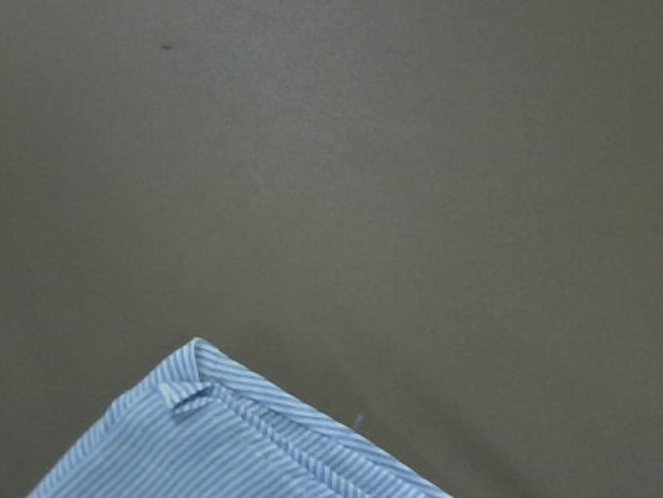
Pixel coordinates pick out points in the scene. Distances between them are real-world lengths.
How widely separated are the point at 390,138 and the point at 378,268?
4.7 cm

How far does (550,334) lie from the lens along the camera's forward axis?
0.736 ft

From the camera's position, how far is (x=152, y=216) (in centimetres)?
24.7

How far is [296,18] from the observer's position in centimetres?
26.1

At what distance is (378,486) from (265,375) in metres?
0.054

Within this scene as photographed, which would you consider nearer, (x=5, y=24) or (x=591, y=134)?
(x=591, y=134)

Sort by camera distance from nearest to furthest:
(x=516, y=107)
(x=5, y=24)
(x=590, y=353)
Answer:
1. (x=590, y=353)
2. (x=516, y=107)
3. (x=5, y=24)

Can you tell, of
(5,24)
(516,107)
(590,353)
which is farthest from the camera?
(5,24)

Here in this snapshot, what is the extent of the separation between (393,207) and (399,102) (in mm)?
40

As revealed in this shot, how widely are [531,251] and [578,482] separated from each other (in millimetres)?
75

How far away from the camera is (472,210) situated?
23.7 centimetres

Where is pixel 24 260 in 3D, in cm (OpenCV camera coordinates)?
(-11.4, 0.4, 24.8)

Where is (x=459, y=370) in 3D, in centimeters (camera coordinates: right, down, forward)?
(4.2, 4.0, 22.4)

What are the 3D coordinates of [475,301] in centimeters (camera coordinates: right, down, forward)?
(4.8, 1.8, 22.9)

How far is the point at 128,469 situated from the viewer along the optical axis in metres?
0.204

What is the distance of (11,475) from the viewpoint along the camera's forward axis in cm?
22.9

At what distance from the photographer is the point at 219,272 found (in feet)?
0.787

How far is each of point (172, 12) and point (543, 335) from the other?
0.598 ft

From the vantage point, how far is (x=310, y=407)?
0.208 m

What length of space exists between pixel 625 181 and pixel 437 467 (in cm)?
11.4

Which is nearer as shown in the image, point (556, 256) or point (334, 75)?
point (556, 256)

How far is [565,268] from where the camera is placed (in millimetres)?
229

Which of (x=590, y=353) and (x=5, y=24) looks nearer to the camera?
(x=590, y=353)
